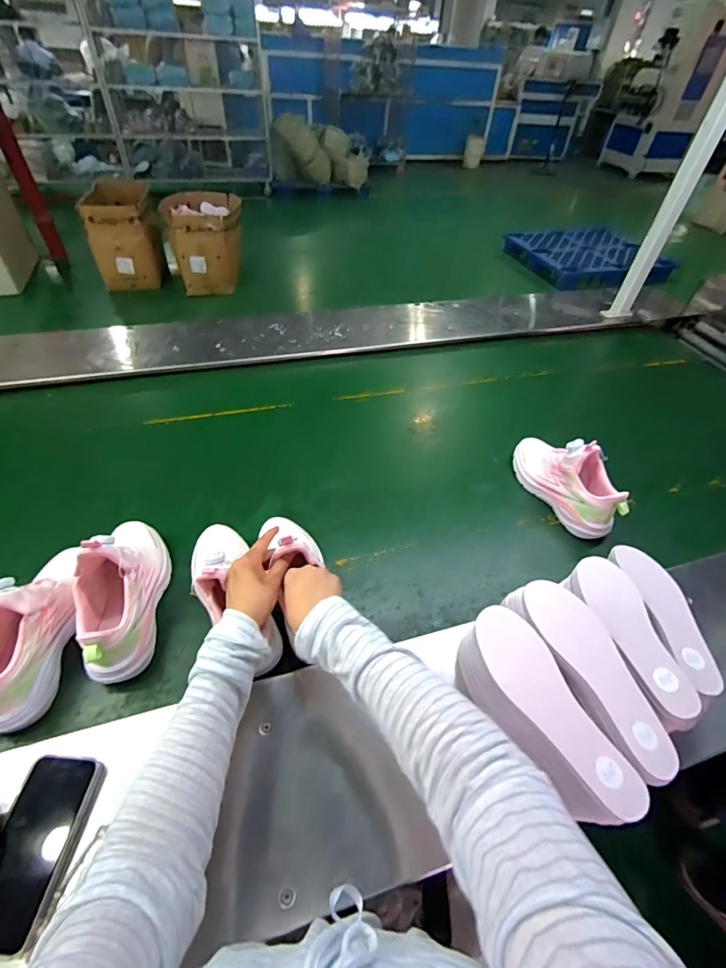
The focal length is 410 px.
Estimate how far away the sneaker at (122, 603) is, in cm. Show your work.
Edges: (122, 523), (122, 682)
Physical size across the view ~ 22.6 cm
Apparent size = 682 - 523 = 159 px
Distance = focal length * physical size / apparent size = 410 * 22.6 / 159 = 58.3 cm
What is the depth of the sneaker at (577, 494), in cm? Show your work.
Edges: (520, 441), (611, 530)
Physical size across the view ~ 24.5 cm
Apparent size = sqrt((611 - 520)**2 + (530 - 441)**2) = 127 px
Distance = focal length * physical size / apparent size = 410 * 24.5 / 127 = 79.1 cm
